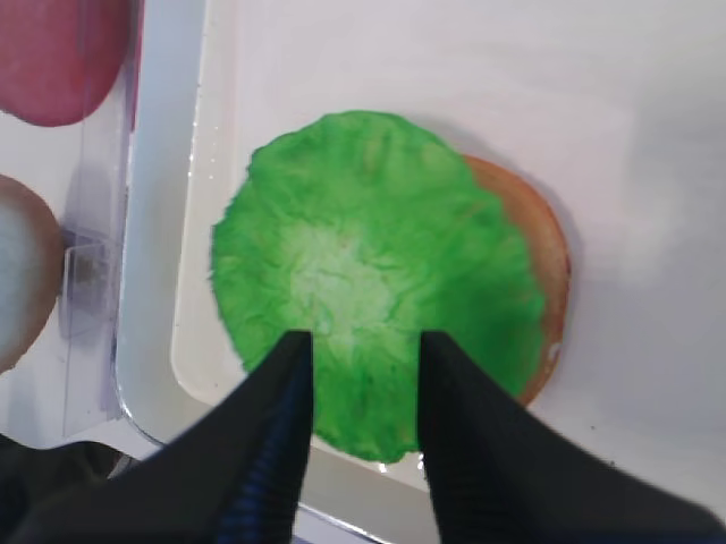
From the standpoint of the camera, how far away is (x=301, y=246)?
20.0 cm

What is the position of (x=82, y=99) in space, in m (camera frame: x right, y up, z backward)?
(-0.112, 0.061, -0.220)

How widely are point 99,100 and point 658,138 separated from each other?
0.21m

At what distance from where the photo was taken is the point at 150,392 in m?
0.25

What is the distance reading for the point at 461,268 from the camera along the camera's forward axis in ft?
0.58

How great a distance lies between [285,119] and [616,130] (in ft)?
0.40

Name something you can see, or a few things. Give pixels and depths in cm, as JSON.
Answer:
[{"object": "tray", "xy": [171, 339], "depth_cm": 25.9}, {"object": "lettuce", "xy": [374, 277], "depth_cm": 19.2}]

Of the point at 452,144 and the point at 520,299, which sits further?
the point at 452,144

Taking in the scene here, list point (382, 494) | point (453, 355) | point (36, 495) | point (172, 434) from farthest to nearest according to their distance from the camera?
point (36, 495), point (172, 434), point (382, 494), point (453, 355)

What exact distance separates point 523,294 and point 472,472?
104 millimetres

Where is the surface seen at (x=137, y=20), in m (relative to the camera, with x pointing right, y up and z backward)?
(-0.097, 0.099, -0.237)

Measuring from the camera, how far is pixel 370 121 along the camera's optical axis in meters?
0.18

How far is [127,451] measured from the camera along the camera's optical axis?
0.28m

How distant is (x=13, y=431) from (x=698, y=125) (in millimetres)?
355

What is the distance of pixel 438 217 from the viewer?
17.8 centimetres

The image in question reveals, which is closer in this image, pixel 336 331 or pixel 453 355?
pixel 453 355

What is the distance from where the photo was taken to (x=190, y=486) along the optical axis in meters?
0.06

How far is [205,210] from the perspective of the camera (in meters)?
0.24
